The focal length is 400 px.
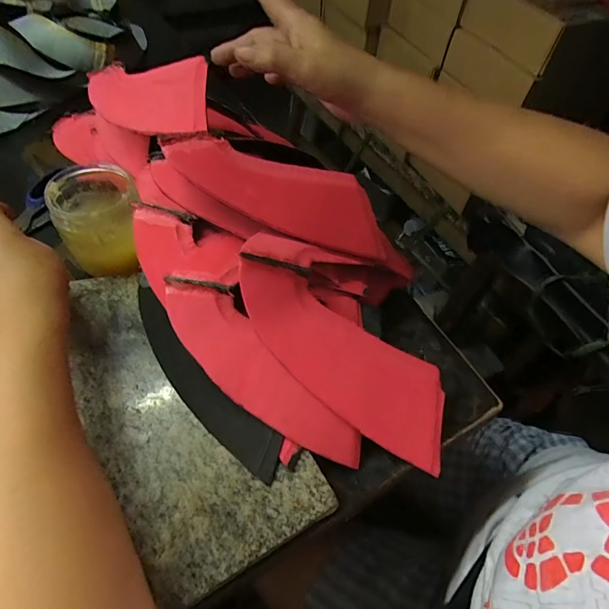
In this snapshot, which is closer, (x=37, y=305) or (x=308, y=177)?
(x=37, y=305)

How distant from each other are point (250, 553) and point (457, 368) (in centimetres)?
21.6

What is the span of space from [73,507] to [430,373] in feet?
0.789

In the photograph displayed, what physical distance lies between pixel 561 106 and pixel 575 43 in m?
0.142

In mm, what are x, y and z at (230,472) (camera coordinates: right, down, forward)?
(-50, 113, 271)

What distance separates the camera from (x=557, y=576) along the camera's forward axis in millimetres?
237

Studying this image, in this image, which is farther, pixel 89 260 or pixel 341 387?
pixel 89 260

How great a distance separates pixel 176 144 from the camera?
0.290 metres

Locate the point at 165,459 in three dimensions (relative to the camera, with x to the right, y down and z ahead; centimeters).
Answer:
(-9.5, 10.6, 27.4)

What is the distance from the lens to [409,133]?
1.092ft

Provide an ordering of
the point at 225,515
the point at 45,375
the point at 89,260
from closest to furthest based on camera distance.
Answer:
the point at 45,375 → the point at 225,515 → the point at 89,260

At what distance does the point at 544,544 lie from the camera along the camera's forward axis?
247 mm

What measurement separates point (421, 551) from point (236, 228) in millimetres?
395

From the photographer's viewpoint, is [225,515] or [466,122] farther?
[466,122]

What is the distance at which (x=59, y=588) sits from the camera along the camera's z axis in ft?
0.538

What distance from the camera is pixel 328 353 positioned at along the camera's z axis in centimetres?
28.9

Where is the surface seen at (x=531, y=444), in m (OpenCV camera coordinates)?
(0.263, 0.162, 0.466)

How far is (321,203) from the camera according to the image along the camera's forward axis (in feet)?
1.051

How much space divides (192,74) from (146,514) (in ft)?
1.047

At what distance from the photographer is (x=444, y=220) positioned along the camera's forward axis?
0.936 meters

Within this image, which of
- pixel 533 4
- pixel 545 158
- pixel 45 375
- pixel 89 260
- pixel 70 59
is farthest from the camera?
pixel 533 4

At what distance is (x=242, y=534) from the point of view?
0.251 metres

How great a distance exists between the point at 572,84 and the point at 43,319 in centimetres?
84.6
